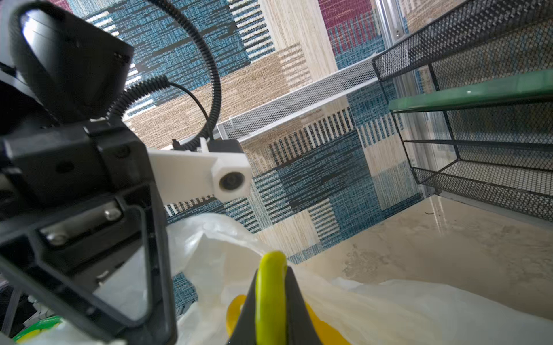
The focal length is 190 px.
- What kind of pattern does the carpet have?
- It has a patchwork of blue, beige and dark red blocks with broken stripes.
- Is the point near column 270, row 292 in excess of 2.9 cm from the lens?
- yes
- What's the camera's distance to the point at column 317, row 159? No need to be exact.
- 55 cm
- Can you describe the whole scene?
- The view is tilted, with black and white mechanical parts and a coiled black cable on the left. Translucent white plastic and something bright yellow are at the bottom. Behind them are a patterned carpet, a shiny beige floor and a black mesh rack.
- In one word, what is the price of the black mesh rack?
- Unknown
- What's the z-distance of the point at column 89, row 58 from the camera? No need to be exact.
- 13 cm
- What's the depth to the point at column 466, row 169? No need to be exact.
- 45 cm
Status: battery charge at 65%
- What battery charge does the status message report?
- 65%
